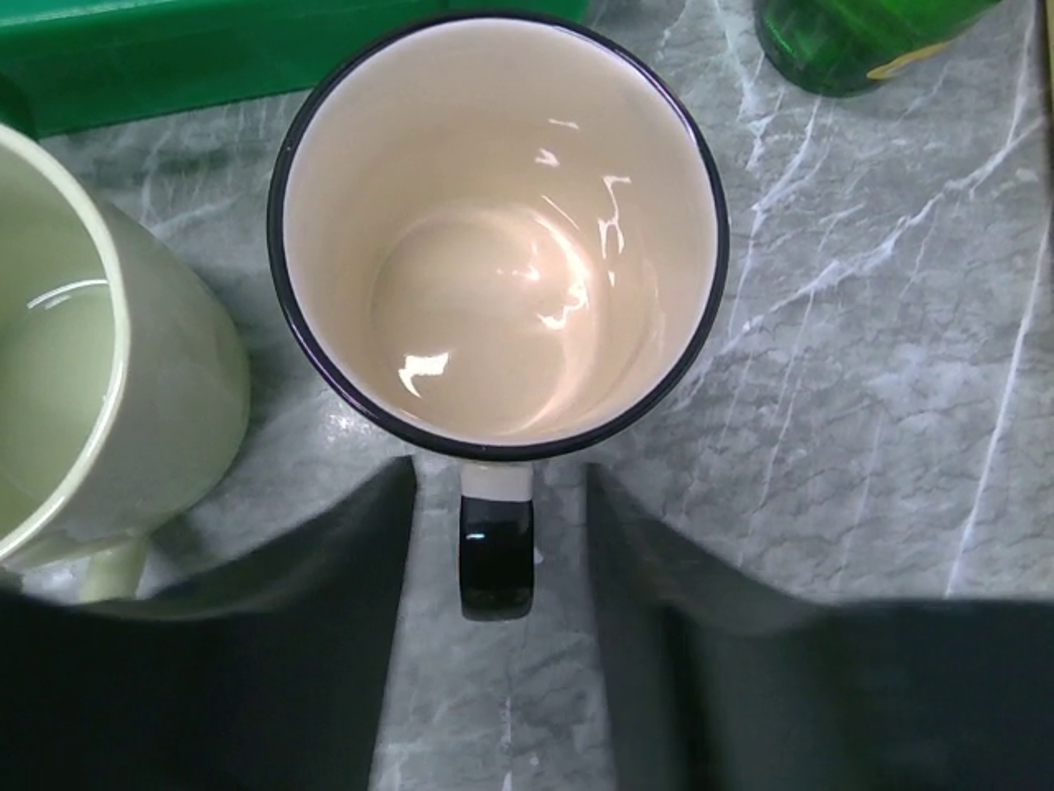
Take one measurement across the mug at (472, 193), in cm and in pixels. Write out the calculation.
Real size ≈ 8.7 cm
Edges: (379, 41), (617, 430)
Apparent size = √((617 − 379)² + (430 − 41)²) = 456 px
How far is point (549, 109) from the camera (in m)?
0.14
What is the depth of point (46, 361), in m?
0.19
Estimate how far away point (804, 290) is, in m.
0.22
